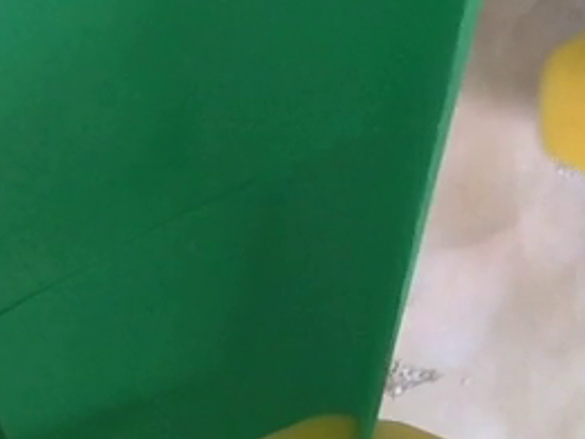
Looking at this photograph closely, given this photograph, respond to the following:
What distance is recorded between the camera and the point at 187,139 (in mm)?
104

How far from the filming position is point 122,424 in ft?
0.333

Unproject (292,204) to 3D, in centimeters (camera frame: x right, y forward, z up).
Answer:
(0.0, 11.2, 0.2)

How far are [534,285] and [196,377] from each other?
6.8 cm

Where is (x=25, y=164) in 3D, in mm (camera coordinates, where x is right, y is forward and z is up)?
(-27, 93, 6)

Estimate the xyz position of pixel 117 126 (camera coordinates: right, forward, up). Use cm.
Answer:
(-1.9, 9.9, 1.0)

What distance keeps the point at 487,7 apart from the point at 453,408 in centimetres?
6.3

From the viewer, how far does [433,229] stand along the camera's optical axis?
13.3 centimetres

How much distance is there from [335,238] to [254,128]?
0.018 m

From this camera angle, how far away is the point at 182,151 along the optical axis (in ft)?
0.340

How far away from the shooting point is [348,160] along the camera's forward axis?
11.5 centimetres

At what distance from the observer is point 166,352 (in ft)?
0.342

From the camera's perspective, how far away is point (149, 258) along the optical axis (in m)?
0.102

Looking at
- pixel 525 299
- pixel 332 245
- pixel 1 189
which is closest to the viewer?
pixel 1 189

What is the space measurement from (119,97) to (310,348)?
0.132 feet

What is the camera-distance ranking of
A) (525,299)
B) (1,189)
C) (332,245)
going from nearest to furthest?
(1,189) → (332,245) → (525,299)

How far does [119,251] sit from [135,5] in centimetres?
2.8

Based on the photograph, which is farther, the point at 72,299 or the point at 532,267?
the point at 532,267

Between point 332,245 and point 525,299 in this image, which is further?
point 525,299

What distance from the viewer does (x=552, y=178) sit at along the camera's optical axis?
0.150 meters

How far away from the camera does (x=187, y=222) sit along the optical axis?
10.5 cm

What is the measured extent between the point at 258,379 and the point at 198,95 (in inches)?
1.41

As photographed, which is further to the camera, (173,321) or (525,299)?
(525,299)
